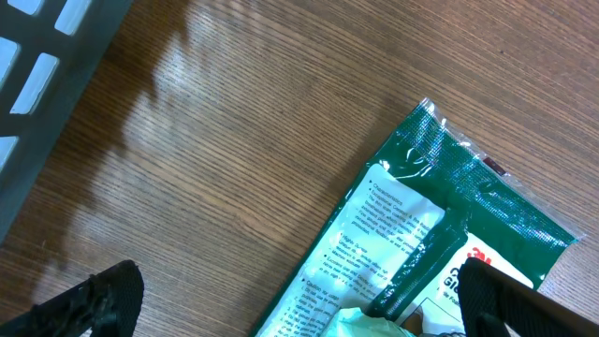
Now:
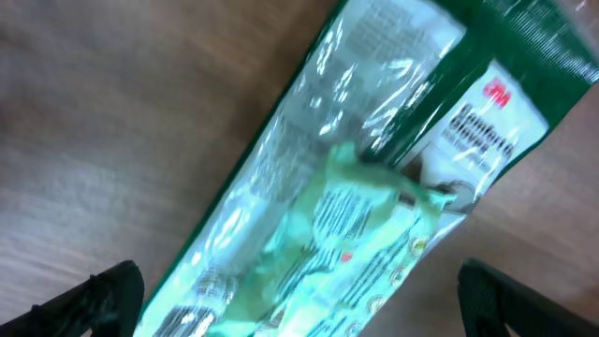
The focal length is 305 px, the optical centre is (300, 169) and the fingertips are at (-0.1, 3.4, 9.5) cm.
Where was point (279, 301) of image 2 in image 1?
out of view
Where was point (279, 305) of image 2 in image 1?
out of view
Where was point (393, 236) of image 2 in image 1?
out of view
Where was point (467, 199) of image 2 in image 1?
out of view
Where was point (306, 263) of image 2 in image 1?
out of view
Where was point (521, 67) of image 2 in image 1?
[496, 238]
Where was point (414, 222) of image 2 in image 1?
out of view
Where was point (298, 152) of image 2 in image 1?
[315, 305]
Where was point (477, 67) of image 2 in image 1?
[459, 239]
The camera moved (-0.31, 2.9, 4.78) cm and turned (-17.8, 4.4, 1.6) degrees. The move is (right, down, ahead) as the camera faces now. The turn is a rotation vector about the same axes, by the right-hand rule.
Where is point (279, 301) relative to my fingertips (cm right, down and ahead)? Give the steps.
Match in image 1: out of view, so can't triangulate
Estimated depth ≈ 15.0 cm
Right of the camera = (x − centre x) × depth ÷ focal length = (279 − 300) × 15.0 ÷ 305 = -1.0 cm
Down from the camera = (y − centre y) × depth ÷ focal length = (301 − 169) × 15.0 ÷ 305 = 6.5 cm
Offset = (right, down, depth) − fingertips = (-1.0, 6.5, 15.0) − (-0.1, 3.4, 9.5) = (-0.9, 3.1, 5.5) cm
Would the fingertips close on that exact spot? no
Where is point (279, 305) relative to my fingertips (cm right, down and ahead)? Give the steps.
Match in image 1: out of view, so can't triangulate
Estimated depth ≈ 15.1 cm
Right of the camera = (x − centre x) × depth ÷ focal length = (279 − 300) × 15.1 ÷ 305 = -1.0 cm
Down from the camera = (y − centre y) × depth ÷ focal length = (305 − 169) × 15.1 ÷ 305 = 6.7 cm
Offset = (right, down, depth) − fingertips = (-1.0, 6.7, 15.1) − (-0.1, 3.4, 9.5) = (-0.9, 3.3, 5.6) cm
Would the fingertips close on that exact spot? no
